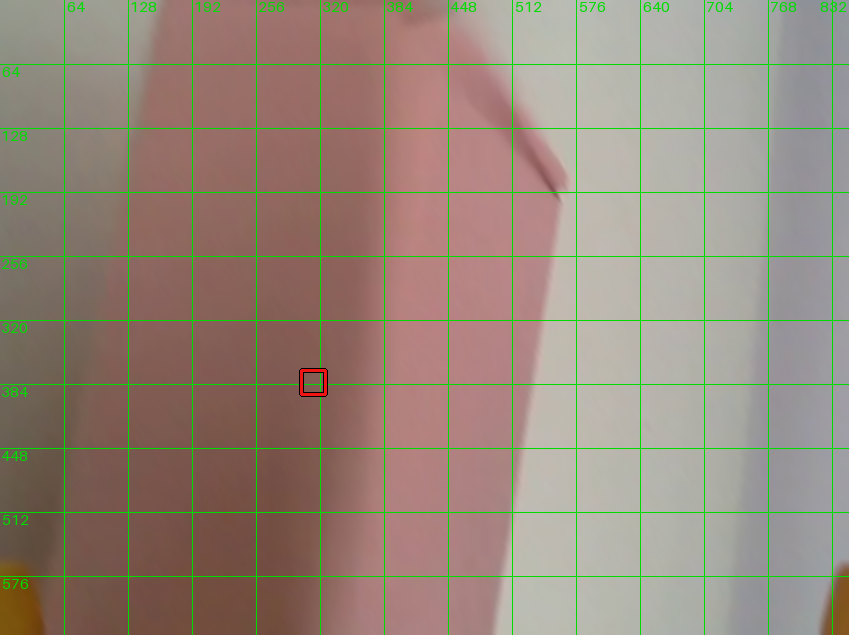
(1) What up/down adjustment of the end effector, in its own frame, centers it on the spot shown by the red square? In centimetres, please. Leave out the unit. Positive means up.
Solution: 2.8
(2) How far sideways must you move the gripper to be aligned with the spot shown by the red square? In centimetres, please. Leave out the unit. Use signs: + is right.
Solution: -1.4
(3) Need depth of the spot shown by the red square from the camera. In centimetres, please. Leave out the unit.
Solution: 8.4
